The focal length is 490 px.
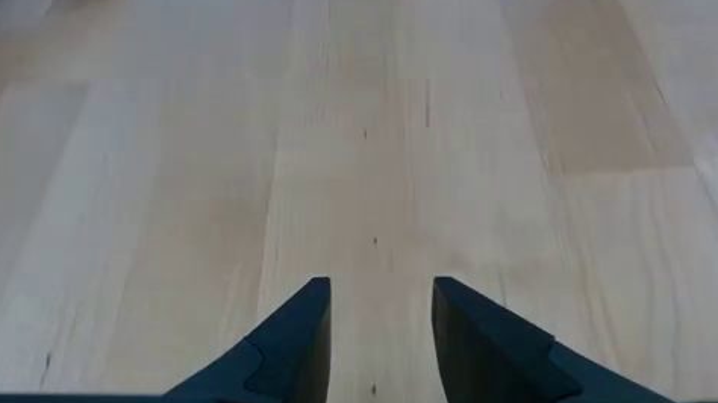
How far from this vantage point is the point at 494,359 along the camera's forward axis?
7.4 centimetres

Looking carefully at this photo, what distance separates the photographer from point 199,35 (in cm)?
23.2

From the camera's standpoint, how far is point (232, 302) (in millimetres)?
153

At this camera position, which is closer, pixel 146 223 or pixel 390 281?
pixel 390 281

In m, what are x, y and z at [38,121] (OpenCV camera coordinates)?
(-0.143, -0.036, 0.212)

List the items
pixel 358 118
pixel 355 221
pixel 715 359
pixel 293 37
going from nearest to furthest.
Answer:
pixel 715 359
pixel 355 221
pixel 358 118
pixel 293 37

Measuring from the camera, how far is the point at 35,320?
157mm

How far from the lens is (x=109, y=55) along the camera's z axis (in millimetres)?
232

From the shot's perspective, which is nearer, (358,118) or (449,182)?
(449,182)

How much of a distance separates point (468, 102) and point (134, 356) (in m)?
0.15

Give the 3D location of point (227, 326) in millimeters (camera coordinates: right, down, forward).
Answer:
(-41, 39, 149)

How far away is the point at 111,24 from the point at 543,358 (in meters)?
0.26

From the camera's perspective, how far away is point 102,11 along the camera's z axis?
254 millimetres

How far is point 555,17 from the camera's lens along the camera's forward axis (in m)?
0.21

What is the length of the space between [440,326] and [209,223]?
10.1 cm

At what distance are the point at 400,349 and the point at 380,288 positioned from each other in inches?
0.77

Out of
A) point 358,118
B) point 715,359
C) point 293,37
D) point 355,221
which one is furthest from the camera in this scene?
point 293,37

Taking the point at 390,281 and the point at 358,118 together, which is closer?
the point at 390,281

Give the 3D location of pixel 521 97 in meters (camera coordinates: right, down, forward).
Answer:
(0.061, -0.039, 0.187)

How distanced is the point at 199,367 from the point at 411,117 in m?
0.12

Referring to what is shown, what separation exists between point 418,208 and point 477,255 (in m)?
0.03

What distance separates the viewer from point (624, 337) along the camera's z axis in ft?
0.44

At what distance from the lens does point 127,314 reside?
0.507 feet
